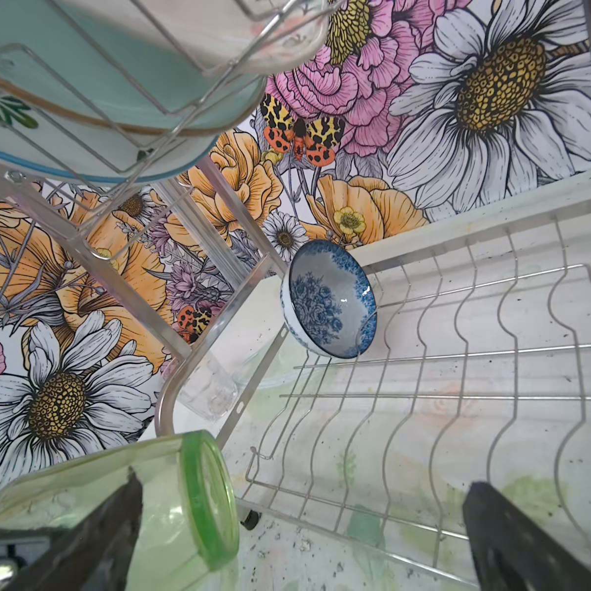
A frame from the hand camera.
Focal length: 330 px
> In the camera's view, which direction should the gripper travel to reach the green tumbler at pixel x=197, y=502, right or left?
left
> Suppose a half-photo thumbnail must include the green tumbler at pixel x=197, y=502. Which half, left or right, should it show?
left
